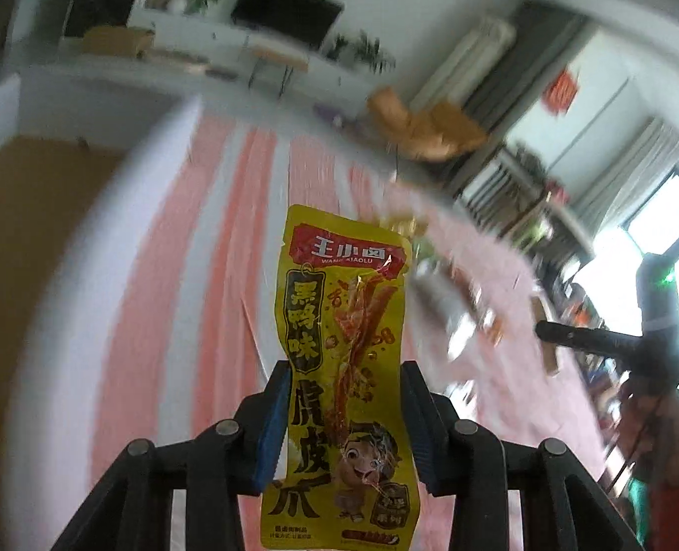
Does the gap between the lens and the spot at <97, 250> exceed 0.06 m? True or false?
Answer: True
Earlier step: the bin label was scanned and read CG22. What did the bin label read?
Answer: The bin label read CG22.
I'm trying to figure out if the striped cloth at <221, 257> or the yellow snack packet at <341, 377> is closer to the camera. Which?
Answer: The yellow snack packet
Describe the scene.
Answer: A black two-fingered gripper is at a yellow snack packet with red and black Chinese lettering, above a pink and white striped cloth. Other shiny packets lie further back on the cloth, and part of a white-edged box is on the left. The tilted background shows a room with a brown chair, curtains and a bright window.
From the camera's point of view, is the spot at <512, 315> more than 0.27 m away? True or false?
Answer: True
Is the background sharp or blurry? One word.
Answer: Blurry
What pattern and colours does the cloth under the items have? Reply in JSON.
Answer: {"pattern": "stripes", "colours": ["pink", "white"]}
